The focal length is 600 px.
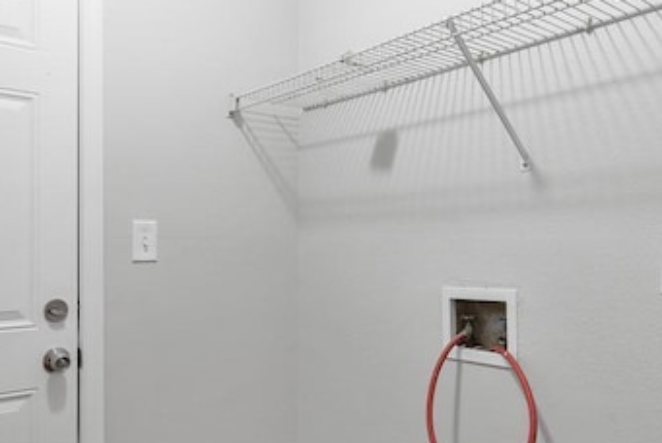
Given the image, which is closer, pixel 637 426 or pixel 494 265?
pixel 637 426

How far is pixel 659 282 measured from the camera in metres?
1.28

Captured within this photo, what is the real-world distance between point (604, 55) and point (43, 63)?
136 cm

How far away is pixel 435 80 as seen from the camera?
1.71 m

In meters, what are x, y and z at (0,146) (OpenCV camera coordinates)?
(-0.84, -0.19, 1.45)

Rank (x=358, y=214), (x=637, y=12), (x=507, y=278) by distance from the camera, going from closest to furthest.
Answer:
(x=637, y=12), (x=507, y=278), (x=358, y=214)

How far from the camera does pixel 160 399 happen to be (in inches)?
68.9

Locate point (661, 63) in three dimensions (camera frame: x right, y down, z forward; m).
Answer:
(0.67, -0.32, 1.29)

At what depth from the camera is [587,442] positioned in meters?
1.38

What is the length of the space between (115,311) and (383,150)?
925 millimetres

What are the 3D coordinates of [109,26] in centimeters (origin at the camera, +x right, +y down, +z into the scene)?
(-63, -55, 167)

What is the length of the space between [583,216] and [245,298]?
105cm

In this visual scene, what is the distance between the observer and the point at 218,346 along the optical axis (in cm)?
189

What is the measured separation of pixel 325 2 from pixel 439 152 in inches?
28.5

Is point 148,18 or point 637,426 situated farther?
point 148,18

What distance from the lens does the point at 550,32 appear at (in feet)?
4.80

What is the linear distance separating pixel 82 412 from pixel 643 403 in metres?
1.36

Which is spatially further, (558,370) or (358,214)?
(358,214)

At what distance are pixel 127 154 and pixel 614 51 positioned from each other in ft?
4.12

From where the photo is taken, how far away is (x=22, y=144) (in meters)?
1.49

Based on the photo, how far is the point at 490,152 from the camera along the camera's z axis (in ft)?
5.18

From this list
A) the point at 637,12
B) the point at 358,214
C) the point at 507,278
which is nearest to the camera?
the point at 637,12

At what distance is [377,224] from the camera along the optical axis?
1.86 meters
